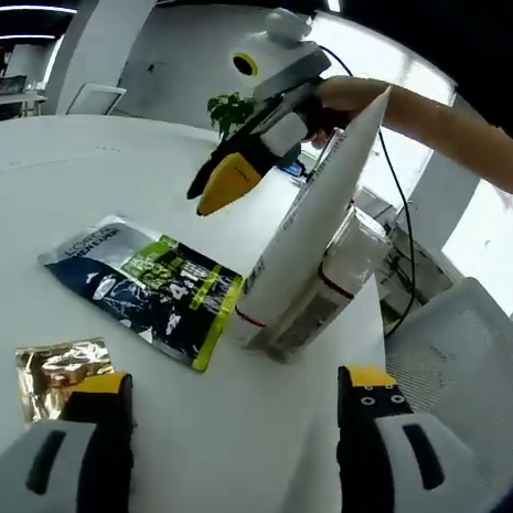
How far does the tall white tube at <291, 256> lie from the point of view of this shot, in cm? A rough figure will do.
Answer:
The depth is 12 cm.
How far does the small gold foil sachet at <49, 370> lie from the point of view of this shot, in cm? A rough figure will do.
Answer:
The depth is 9 cm.
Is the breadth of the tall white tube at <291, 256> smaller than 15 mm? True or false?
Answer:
false
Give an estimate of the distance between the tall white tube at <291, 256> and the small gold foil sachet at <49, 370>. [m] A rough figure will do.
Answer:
My estimate is 0.15 m.
